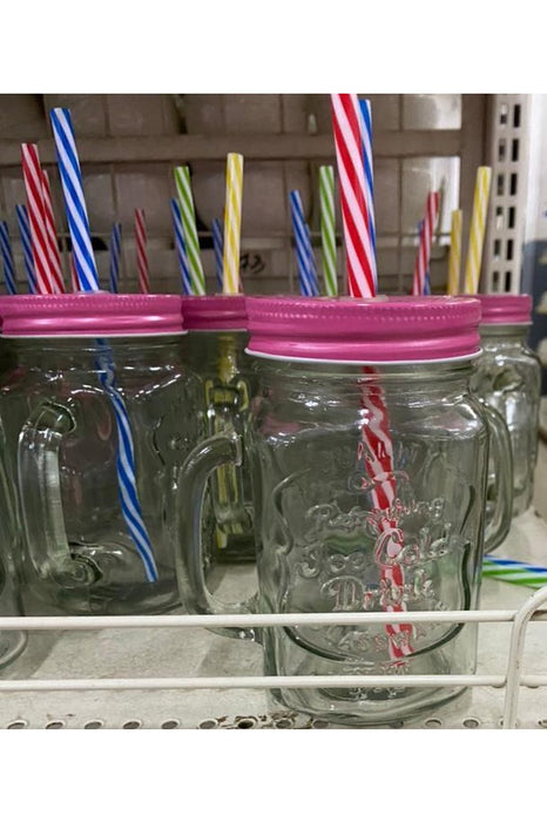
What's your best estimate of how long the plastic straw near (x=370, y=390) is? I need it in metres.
0.189
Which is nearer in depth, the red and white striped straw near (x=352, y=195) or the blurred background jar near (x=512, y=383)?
red and white striped straw
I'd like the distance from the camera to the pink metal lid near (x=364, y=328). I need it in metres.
0.258
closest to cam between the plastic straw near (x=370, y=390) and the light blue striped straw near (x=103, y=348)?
plastic straw
